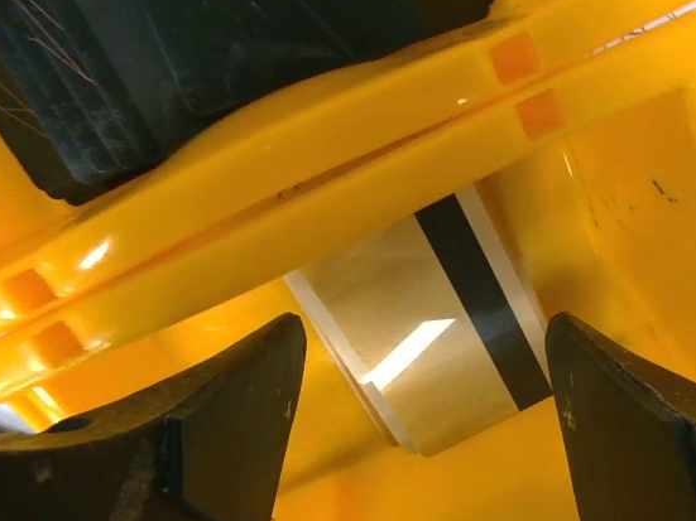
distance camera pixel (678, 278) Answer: Approximately 118 mm.
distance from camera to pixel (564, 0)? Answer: Approximately 82 mm.
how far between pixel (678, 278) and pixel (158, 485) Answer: Approximately 113 mm.
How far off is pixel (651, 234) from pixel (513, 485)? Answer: Approximately 82 mm.
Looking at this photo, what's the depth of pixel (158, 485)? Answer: Approximately 75 mm.
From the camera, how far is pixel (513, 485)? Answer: Approximately 153 mm.
